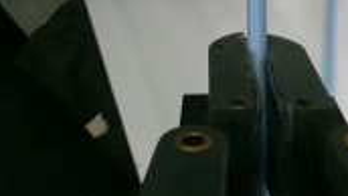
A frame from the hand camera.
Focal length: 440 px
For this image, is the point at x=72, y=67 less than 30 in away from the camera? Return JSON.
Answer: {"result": true}
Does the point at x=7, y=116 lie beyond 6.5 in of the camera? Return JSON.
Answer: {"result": true}
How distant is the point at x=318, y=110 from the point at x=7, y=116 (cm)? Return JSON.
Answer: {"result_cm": 31.2}
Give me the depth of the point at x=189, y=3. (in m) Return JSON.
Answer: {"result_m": 0.256}
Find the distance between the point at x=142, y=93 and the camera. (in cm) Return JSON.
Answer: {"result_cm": 24.5}
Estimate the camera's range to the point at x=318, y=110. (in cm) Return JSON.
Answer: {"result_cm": 7.0}
